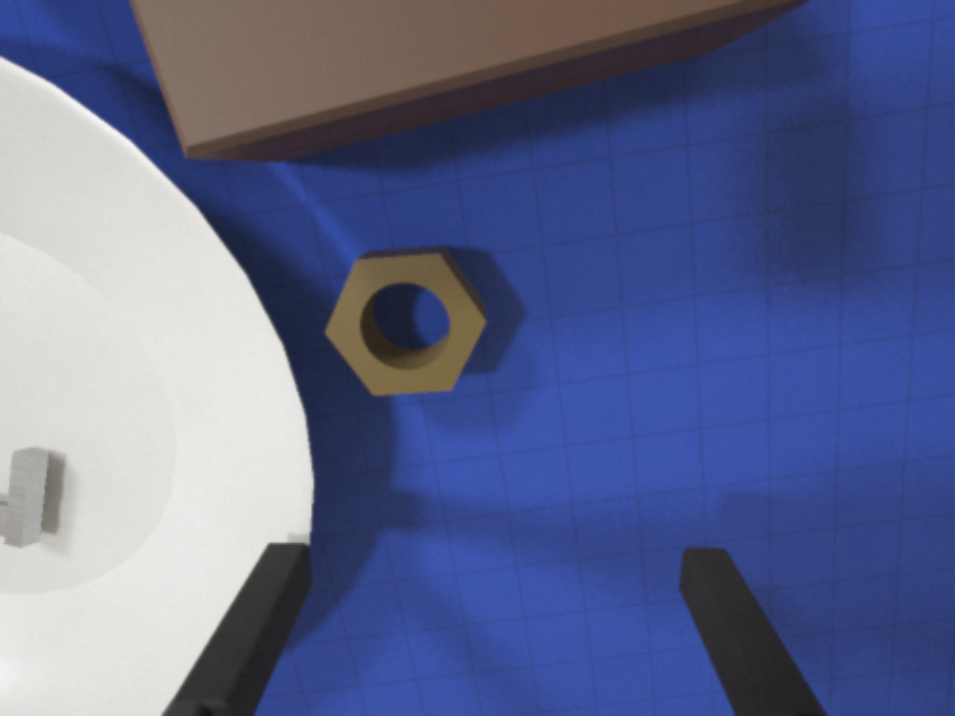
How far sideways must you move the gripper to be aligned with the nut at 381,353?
left by 2.2 centimetres
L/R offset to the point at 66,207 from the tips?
left by 7.6 centimetres
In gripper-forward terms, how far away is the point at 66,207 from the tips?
1.1 centimetres
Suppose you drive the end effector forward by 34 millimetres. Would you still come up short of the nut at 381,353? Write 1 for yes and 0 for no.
0
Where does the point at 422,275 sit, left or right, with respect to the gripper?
left
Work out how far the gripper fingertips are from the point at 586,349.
4.7 centimetres
